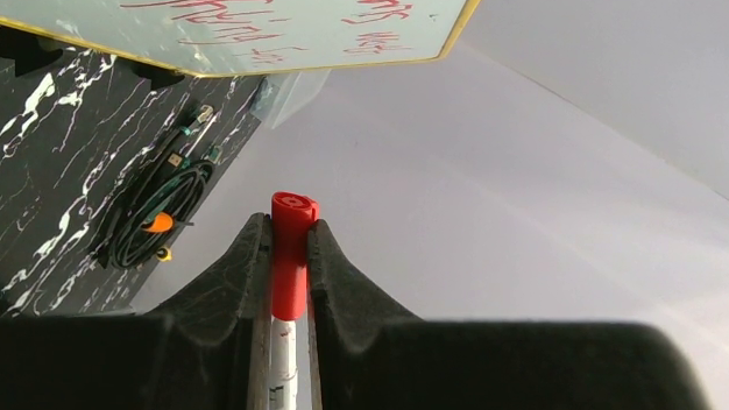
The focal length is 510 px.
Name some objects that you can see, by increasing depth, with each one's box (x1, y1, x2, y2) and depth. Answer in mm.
1. coiled black cable: [94, 127, 215, 269]; 555 mm
2. orange plastic object: [144, 212, 174, 233]; 619 mm

